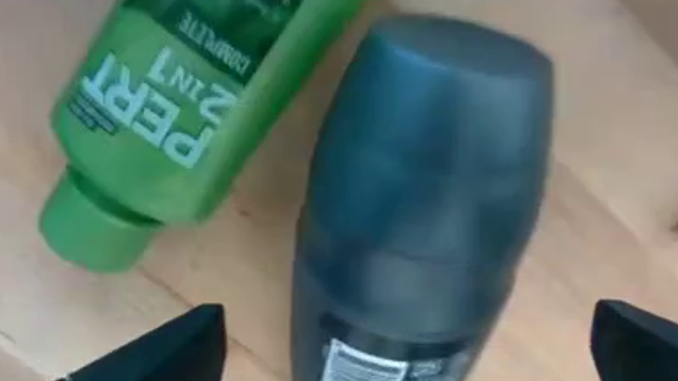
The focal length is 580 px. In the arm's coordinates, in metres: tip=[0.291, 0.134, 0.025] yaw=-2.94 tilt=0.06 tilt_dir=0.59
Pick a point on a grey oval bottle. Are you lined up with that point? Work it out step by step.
Grey oval bottle: at (416, 240)
Where the gripper would land: (424, 325)
Error right in the image ≈ -0.002 m
Error up in the image ≈ 0.019 m
Image right, in the arm's axes = (cos(yaw), sin(yaw)) = (cos(-2.94), sin(-2.94)) = (-0.980, -0.200)
Image up, in the arm's axes = (-sin(yaw), cos(yaw)) = (0.200, -0.980)
Move = error right × image right + error up × image up = -0.002 × (-0.980, -0.200) + 0.019 × (0.200, -0.980) = (0.006, -0.018) m
New position = tip + move = (0.291, 0.134) + (0.006, -0.018) = (0.297, 0.116) m
Length of the move = √(0.006² + (-0.018)²) = 0.019 m
Lined up (within 0.02 m)? 0.019 < 0.02, so yes
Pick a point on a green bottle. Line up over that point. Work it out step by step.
Green bottle: at (219, 64)
Where the gripper would land: (424, 325)
Error right in the image ≈ -0.037 m
Error up in the image ≈ 0.048 m
Image right, in the arm's axes = (cos(yaw), sin(yaw)) = (cos(-2.94), sin(-2.94)) = (-0.980, -0.200)
Image up, in the arm's axes = (-sin(yaw), cos(yaw)) = (0.200, -0.980)
Move = error right × image right + error up × image up = -0.037 × (-0.980, -0.200) + 0.048 × (0.200, -0.980) = (0.046, -0.040) m
New position = tip + move = (0.291, 0.134) + (0.046, -0.040) = (0.337, 0.094) m
Length of the move = √(0.046² + (-0.040)²) = 0.061 m
Lined up before moving (within 0.02 m)? 0.061 ≥ 0.02, so no
